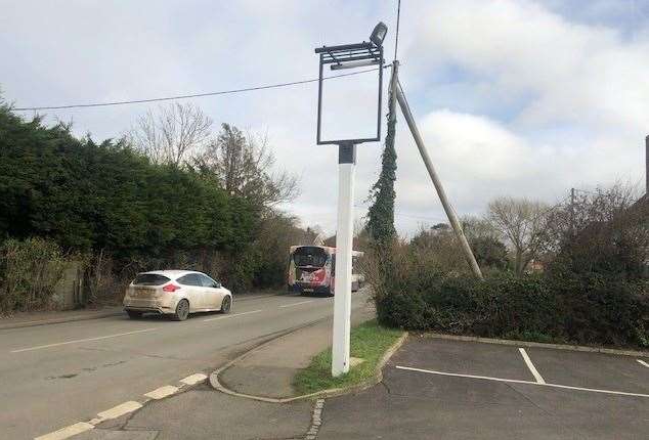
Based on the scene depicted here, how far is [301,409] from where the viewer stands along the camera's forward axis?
687cm

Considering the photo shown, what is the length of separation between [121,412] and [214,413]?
107 centimetres

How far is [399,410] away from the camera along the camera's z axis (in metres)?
6.92

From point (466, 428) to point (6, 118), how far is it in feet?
53.1

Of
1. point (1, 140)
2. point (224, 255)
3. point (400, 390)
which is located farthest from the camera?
point (224, 255)

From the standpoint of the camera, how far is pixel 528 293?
1366 centimetres

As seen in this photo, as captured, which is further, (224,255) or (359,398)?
(224,255)

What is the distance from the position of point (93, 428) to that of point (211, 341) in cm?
691

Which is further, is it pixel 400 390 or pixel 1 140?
pixel 1 140

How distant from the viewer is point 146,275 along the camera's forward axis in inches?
665

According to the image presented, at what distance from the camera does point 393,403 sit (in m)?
7.26

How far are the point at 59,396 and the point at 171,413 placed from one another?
1679 millimetres

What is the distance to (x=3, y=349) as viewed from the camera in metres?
10.6

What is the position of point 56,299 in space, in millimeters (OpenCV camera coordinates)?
(-8722, 2585, 18271)

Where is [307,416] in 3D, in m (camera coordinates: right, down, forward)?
(-0.20, 2.31, 6.57)

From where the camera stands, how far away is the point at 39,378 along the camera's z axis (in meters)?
8.20

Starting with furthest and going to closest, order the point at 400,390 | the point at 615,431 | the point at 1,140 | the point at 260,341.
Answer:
1. the point at 1,140
2. the point at 260,341
3. the point at 400,390
4. the point at 615,431

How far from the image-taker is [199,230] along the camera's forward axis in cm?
2518

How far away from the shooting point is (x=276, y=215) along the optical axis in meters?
38.8

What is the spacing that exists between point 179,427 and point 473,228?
51.4 meters

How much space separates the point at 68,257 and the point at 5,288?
8.31 ft

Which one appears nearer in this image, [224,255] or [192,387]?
[192,387]

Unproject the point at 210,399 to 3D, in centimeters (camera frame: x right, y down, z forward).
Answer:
(-149, 235, 734)
